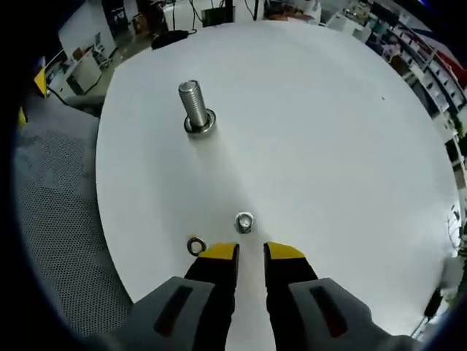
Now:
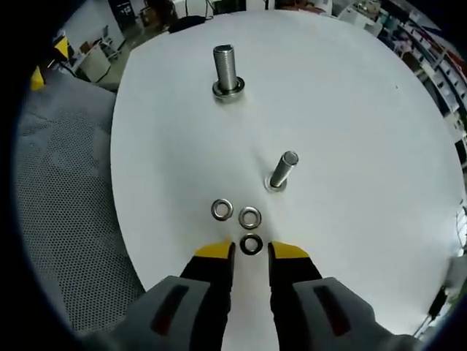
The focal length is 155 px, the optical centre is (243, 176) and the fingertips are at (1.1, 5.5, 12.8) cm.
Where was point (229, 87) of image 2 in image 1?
[200, 123]
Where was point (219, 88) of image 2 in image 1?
[190, 123]
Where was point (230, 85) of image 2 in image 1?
[201, 121]
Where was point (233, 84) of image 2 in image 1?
[203, 120]
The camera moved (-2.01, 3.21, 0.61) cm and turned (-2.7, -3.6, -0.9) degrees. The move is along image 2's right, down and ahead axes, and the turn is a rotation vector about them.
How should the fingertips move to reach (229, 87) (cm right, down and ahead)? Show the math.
In image 1: (200, 123)
Lens distortion: too large to triangulate
Depth by eye ≈ 14.7 cm
Right of the camera ≈ -1.6 cm
Down from the camera ≈ -9.6 cm
From the fingertips = (right, down, depth) - fingertips = (-1.6, -9.6, 14.7) - (1.1, 5.5, 12.8) = (-2.7, -15.1, 1.9) cm
Between the fingers? no
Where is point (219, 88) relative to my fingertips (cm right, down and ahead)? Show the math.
In image 1: (190, 123)
Lens distortion: too large to triangulate
Depth by eye ≈ 15.2 cm
Right of the camera ≈ -2.8 cm
Down from the camera ≈ -9.9 cm
From the fingertips = (right, down, depth) - fingertips = (-2.8, -9.9, 15.2) - (1.1, 5.5, 12.8) = (-3.9, -15.4, 2.4) cm
Between the fingers? no
